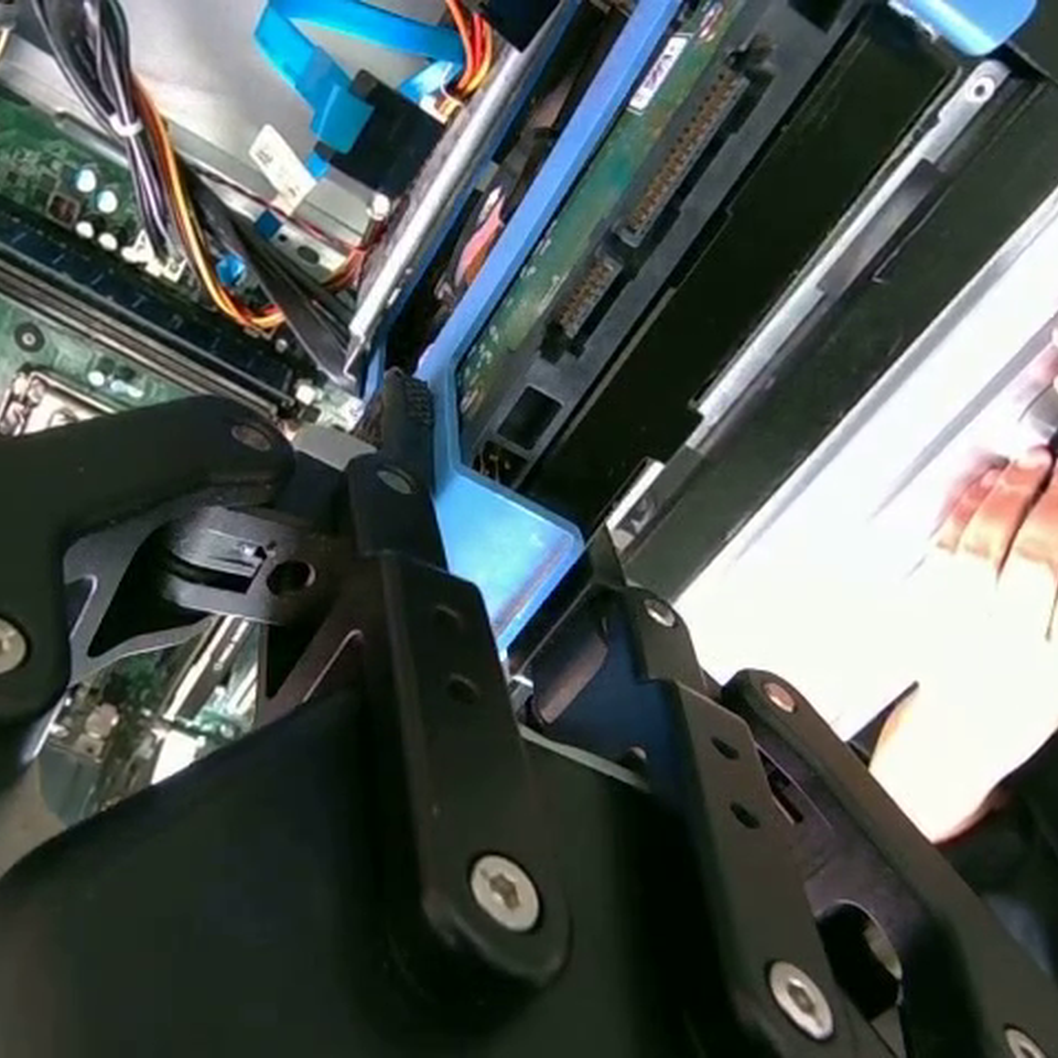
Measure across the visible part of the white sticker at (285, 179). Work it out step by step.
Actual size ~ 2.4 cm
Edges: (255, 140), (302, 202)
Apparent size = sqrt((302 - 255)**2 + (202 - 140)**2) = 78 px
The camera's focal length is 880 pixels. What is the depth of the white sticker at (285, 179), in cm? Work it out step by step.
Depth = focal length * actual size / apparent size = 880 * 2.4 / 78 = 27.1 cm
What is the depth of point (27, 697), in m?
0.07
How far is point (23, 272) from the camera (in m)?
0.33
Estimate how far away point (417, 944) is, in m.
0.06
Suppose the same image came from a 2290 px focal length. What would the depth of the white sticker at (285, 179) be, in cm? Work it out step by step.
Depth = focal length * actual size / apparent size = 2290 * 2.4 / 78 = 70.5 cm
